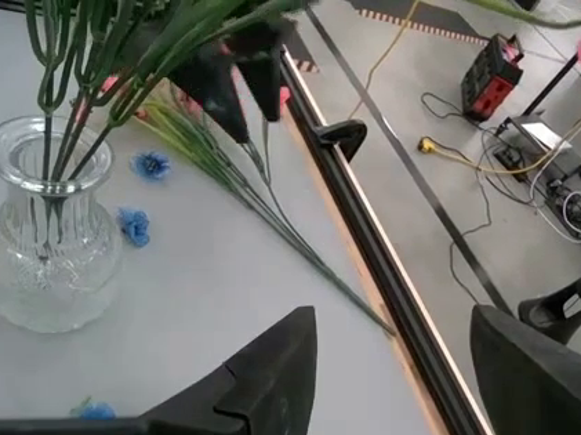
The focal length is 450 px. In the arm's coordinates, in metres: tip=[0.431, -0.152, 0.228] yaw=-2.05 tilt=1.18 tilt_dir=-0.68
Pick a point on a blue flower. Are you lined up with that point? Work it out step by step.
Blue flower: at (151, 166)
Going straight down, the gripper lands: below the image
Gap right in the image ≈ -0.110 m
Gap up in the image ≈ 0.265 m
Image right, in the arm's axes = (cos(yaw), sin(yaw)) = (cos(-2.05), sin(-2.05)) = (-0.461, -0.887)
Image up, in the arm's axes = (-sin(yaw), cos(yaw)) = (0.887, -0.461)
Move = gap right * image right + gap up * image up = -0.110 * (-0.461, -0.887) + 0.265 * (0.887, -0.461) = (0.286, -0.025) m
Goal = tip + move = (0.431, -0.152) + (0.286, -0.025) = (0.717, -0.177) m
Length of the move = sqrt(0.286^2 + (-0.025)^2) = 0.287 m
Lined up (within 0.02 m)? 0.287 >= 0.02, so no
